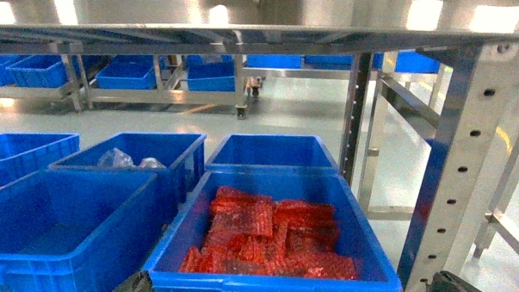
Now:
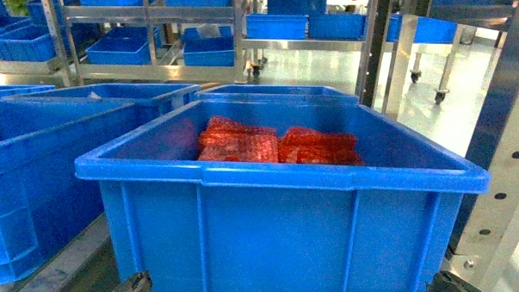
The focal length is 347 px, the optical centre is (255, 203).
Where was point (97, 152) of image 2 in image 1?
[152, 262]
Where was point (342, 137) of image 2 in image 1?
[323, 208]
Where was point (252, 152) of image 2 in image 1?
[253, 222]
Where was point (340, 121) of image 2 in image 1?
[323, 188]
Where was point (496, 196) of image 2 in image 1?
[421, 280]
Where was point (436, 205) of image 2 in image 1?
out of view
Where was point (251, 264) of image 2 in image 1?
out of view
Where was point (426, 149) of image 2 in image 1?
[371, 250]
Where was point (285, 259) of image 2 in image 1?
out of view
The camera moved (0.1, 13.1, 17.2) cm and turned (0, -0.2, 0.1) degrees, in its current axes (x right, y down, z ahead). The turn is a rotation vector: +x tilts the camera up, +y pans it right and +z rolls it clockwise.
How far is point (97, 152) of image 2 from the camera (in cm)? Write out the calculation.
Same point in image 1: (152, 262)
Lens distortion: small
With the camera's turn undone = (152, 262) rotated by (0, 0.2, -0.1) degrees = (153, 262)
Shift in y = 262 − 152 = 110 px
Pixels from centre = 262 − 203 = 59 px
Depth = (focal length × move down − pixels from centre × move ahead) ÷ shift = (347 × 13.1 − 59 × 17.2) ÷ 110 = (4545.7 − 1014.8) ÷ 110 = 3530.9 ÷ 110 = 32.1 cm
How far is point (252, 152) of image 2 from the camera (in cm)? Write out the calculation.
Same point in image 1: (253, 222)
Lens distortion: small
With the camera's turn undone = (253, 222) rotated by (0, 0.2, -0.1) degrees = (254, 222)
Shift in y = 222 − 152 = 70 px
Pixels from centre = 222 − 203 = 19 px
Depth = (focal length × move down − pixels from centre × move ahead) ÷ shift = (347 × 13.1 − 19 × 17.2) ÷ 70 = (4545.7 − 326.8) ÷ 70 = 4218.9 ÷ 70 = 60.3 cm
